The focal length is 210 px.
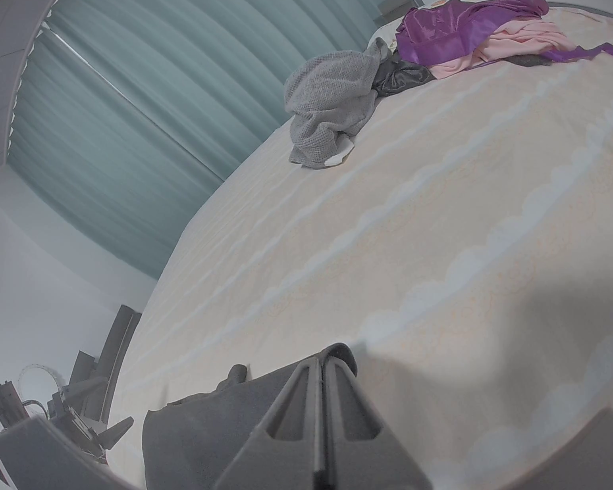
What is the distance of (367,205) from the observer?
0.17 metres

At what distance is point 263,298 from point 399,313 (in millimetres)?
129

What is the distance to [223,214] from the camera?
0.55 metres

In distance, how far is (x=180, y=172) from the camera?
1431 mm

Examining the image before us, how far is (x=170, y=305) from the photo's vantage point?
1.459ft

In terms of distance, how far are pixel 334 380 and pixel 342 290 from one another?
0.07 metres

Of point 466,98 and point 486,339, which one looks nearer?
point 486,339

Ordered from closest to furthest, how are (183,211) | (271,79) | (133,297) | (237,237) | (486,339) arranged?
(486,339) < (237,237) < (271,79) < (183,211) < (133,297)

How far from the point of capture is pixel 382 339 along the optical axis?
9.6cm

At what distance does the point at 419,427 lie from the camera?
0.196ft

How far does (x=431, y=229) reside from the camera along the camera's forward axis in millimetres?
112

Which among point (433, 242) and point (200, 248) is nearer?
point (433, 242)

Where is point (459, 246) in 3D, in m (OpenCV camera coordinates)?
(0.082, 0.000, 0.094)

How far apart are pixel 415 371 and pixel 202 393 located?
0.20 m

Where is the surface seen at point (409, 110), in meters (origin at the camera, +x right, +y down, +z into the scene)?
(0.128, -0.174, 0.218)

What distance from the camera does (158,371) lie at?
28.7 centimetres

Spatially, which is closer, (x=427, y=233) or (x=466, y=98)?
(x=427, y=233)

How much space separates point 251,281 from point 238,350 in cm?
7.7

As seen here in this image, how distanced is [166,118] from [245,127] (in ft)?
1.90

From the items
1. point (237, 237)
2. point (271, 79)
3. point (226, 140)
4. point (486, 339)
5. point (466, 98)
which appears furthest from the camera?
point (226, 140)

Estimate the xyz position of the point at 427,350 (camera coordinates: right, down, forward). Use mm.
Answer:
(55, 48, 78)

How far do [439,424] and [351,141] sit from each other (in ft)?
0.99

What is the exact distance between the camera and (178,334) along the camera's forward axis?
0.30m
